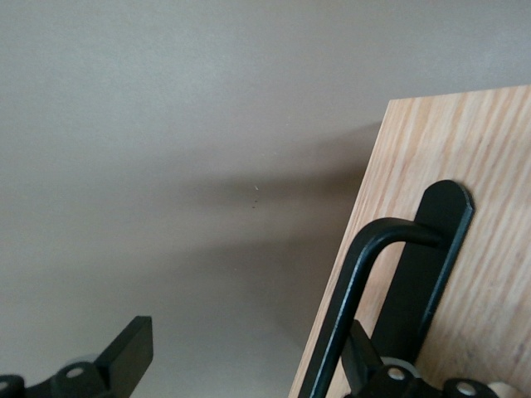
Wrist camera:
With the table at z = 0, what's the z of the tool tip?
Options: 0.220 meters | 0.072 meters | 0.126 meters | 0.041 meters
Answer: 0.220 meters
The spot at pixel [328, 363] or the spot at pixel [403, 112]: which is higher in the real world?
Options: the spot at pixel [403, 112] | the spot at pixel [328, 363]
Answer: the spot at pixel [328, 363]
